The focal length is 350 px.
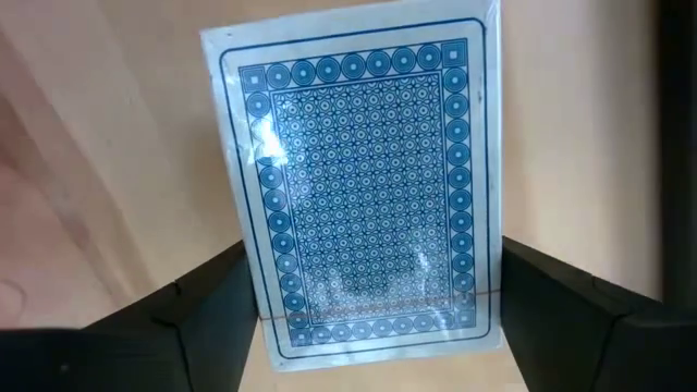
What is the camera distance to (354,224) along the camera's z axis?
0.290 ft

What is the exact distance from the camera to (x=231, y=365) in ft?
0.263

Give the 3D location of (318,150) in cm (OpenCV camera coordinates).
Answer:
(-0.6, -1.0, 8.3)

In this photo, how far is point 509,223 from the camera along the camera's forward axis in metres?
0.157

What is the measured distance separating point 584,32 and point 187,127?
15.3cm

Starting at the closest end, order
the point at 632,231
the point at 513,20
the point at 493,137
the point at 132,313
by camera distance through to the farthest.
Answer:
the point at 132,313 < the point at 493,137 < the point at 513,20 < the point at 632,231

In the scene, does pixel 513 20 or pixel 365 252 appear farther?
pixel 513 20

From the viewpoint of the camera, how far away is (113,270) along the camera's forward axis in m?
0.155

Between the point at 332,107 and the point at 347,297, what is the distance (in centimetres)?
4.9

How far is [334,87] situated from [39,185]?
13.7cm

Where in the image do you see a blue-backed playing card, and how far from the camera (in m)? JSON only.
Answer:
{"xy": [365, 179], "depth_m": 0.085}

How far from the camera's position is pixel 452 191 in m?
0.086

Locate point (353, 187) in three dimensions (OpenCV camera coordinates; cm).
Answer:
(0.2, -0.1, 8.6)

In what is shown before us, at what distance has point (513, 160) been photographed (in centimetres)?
14.8

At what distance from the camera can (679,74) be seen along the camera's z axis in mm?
131

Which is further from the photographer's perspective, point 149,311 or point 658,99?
point 658,99

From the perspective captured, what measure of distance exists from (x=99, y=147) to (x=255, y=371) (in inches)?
4.93

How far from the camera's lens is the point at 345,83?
7.9 cm
